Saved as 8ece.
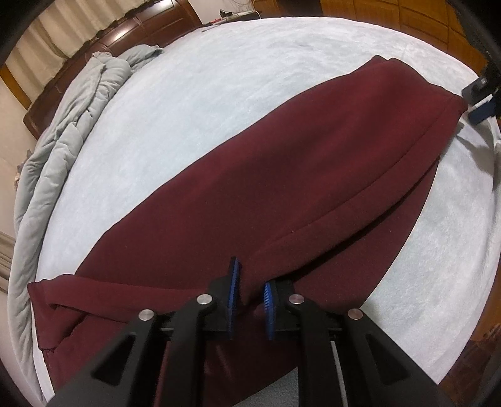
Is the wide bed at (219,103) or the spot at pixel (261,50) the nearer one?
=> wide bed at (219,103)
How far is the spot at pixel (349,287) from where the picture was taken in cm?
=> 10.7
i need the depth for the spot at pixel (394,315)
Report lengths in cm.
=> 8.0
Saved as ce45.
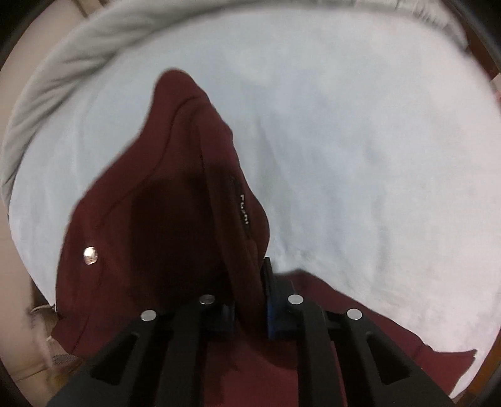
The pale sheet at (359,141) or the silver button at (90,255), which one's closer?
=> silver button
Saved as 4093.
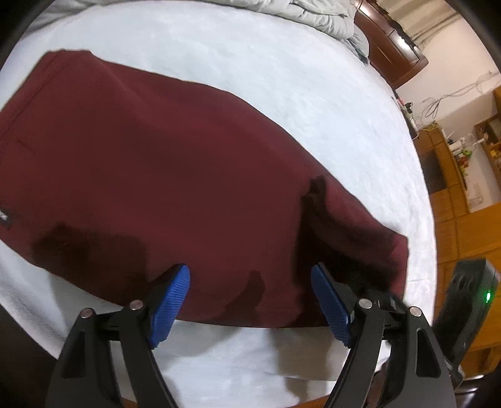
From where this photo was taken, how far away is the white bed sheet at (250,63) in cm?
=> 25.7
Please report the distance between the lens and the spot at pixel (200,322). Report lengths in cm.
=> 12.5
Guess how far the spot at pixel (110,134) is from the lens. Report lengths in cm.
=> 12.2
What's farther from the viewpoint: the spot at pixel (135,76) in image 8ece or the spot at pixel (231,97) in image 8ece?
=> spot at pixel (135,76) in image 8ece
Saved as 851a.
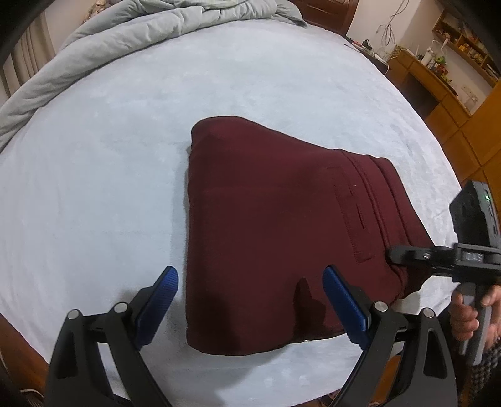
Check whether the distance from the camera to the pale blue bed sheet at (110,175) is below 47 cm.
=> yes
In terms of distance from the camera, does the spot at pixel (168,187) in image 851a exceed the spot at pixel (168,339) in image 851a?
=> yes
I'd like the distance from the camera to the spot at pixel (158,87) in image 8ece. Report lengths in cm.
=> 43.2
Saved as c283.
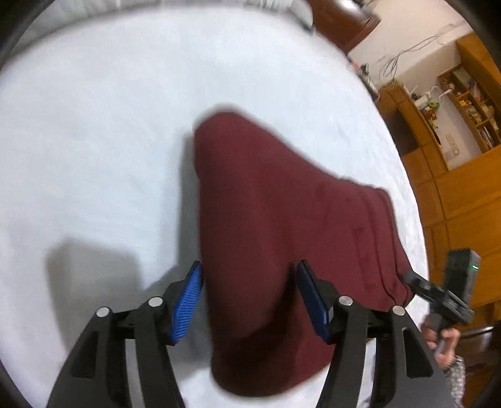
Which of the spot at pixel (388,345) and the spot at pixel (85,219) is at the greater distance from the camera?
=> spot at pixel (85,219)
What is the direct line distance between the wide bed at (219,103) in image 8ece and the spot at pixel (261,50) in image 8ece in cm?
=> 22.1
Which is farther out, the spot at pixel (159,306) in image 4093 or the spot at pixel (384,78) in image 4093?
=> spot at pixel (384,78) in image 4093
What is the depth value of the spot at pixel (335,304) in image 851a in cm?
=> 8.8
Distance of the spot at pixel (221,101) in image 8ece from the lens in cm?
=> 24.4
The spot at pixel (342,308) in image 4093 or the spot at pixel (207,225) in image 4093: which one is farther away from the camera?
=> spot at pixel (207,225) in image 4093
